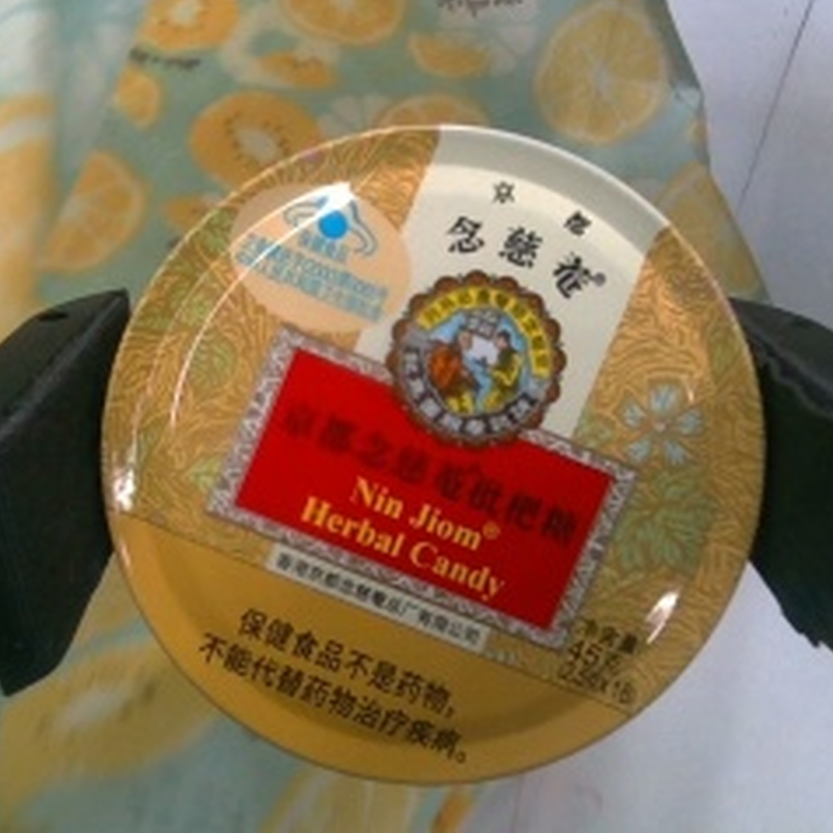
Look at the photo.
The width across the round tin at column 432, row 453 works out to 6 cm.
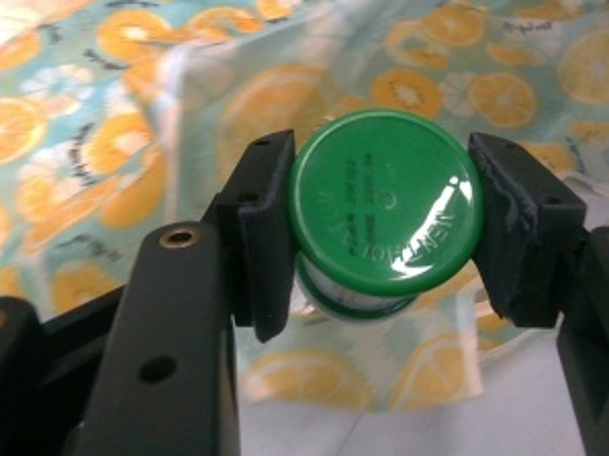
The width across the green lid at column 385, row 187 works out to 4 cm.
